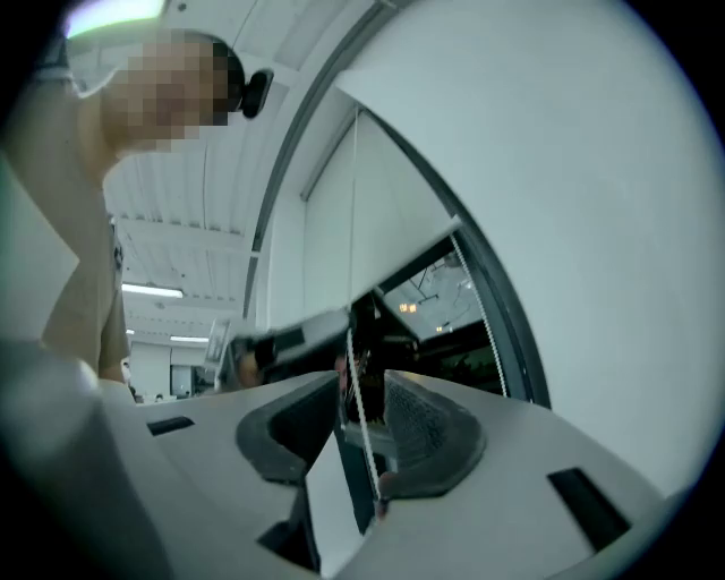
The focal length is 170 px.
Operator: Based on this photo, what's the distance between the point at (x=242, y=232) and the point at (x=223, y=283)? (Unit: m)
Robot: 1.317 metres
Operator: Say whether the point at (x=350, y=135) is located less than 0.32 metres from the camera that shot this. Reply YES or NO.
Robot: NO
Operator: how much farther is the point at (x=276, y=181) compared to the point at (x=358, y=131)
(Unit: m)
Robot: 0.496 metres
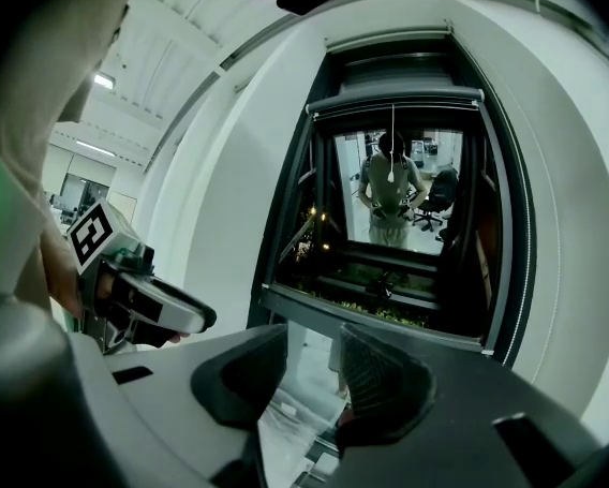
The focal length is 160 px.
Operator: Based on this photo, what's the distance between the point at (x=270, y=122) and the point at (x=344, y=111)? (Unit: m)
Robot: 0.315 metres
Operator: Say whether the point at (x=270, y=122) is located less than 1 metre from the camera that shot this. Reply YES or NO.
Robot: YES
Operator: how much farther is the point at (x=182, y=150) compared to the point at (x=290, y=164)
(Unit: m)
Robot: 0.342 metres
